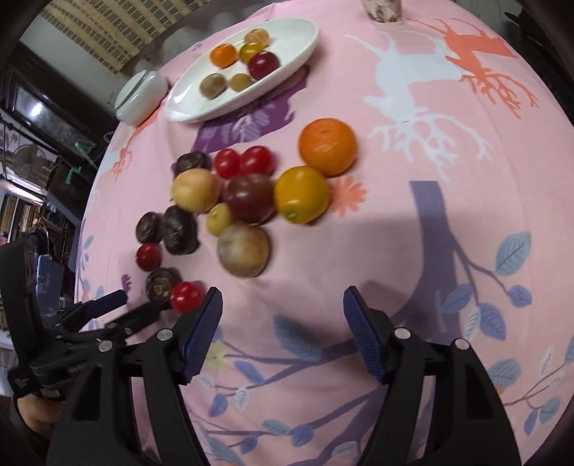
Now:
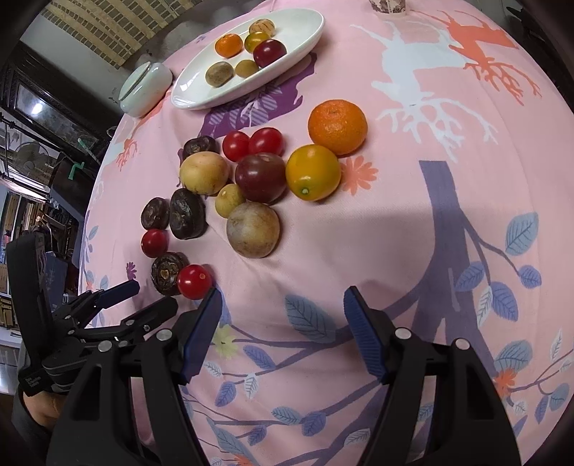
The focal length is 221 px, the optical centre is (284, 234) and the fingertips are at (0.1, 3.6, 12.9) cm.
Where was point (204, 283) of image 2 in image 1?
[196, 300]
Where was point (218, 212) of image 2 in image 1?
[209, 230]
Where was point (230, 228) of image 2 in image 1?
[220, 249]
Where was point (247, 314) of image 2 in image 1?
[238, 331]
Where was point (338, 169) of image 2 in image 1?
[326, 191]
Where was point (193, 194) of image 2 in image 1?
[185, 212]
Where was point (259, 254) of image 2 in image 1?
[248, 274]
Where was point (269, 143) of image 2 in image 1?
[259, 162]
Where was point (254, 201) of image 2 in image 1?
[243, 222]
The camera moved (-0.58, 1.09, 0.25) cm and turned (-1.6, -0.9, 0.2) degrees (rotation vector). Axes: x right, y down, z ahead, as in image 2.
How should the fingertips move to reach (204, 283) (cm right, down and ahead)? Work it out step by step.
Match in image 1: (196, 300)
Lens distortion: too large to triangulate
Depth ≈ 16.8 cm
Right of the camera ≈ -6.5 cm
Down from the camera ≈ 4.0 cm
Offset = (right, down, depth) − fingertips = (-6.5, 4.0, 16.8) − (0.1, 3.6, 12.9) = (-6.6, 0.4, 3.9) cm
Would closing now pinch that exact spot? no
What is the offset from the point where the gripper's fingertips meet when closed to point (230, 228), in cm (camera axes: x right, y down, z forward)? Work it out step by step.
Match in image 1: (220, 249)
Lens distortion: small
Corrected for the turn = (220, 249) rotated by (1.6, 0.9, -0.2) degrees = (224, 243)
Parallax in y = 243 − 228 = 15 px
Pixels from centre = 243 − 234 = 9 px
Depth = (focal length × move down − pixels from centre × move ahead) / parallax = (221 × 1.09 − 9 × 0.25) / 15 = (240.89 − 2.25) / 15 = 238.64 / 15 = 15.9 cm
Right of the camera = (x − centre x) × depth / focal length = (230 − 284) × 15.9 / 221 = -3.9 cm
Down from the camera = (y − centre y) × depth / focal length = (228 − 234) × 15.9 / 221 = -0.4 cm
Offset = (right, down, depth) − fingertips = (-3.9, -0.4, 15.9) − (0.1, 3.6, 12.9) = (-4.0, -4.0, 3.0) cm
Would closing now pinch that exact spot? no
